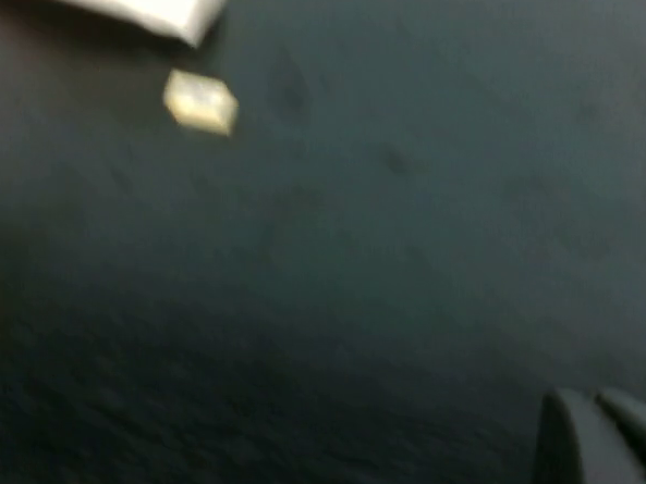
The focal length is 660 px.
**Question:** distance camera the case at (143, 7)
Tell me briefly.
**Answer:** The z-distance from the camera to the case at (143, 7) is 16.7 inches.

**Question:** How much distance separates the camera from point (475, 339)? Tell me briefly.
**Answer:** In this image, the depth of point (475, 339) is roughly 15.1 inches.

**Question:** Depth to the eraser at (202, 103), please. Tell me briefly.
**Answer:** The camera is separated from the eraser at (202, 103) by 16.6 inches.

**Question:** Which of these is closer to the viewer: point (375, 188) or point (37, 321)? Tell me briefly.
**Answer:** Comparing point (375, 188) with point (37, 321), the nearer to the camera is point (37, 321).

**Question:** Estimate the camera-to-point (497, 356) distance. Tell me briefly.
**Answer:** Measured from the camera, point (497, 356) is 15.0 inches away.

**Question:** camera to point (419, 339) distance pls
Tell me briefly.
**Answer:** Along the camera's viewing axis, point (419, 339) is 14.9 inches out.

